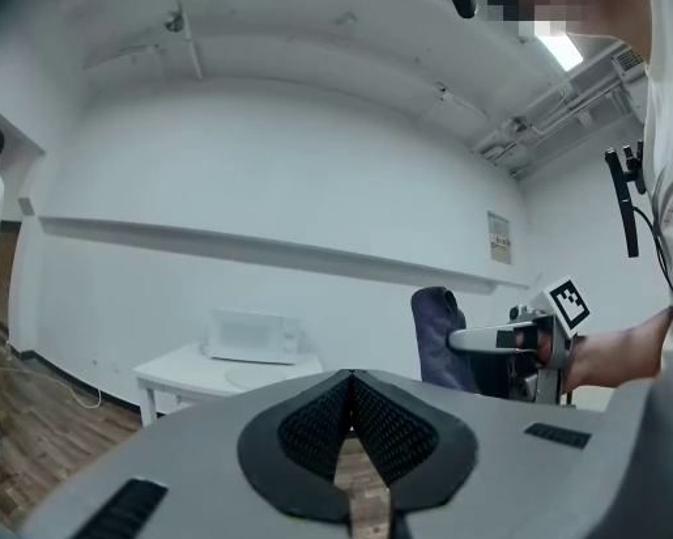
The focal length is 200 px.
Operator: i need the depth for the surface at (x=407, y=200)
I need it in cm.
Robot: 160.0cm
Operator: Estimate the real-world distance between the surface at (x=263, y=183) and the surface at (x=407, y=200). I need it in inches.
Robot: 46.3in
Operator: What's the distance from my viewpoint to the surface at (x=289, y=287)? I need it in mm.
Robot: 1445mm
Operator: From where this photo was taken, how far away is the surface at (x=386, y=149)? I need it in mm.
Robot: 1641mm
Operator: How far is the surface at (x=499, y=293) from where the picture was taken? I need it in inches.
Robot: 71.1in
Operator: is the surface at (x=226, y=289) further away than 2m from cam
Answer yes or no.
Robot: no
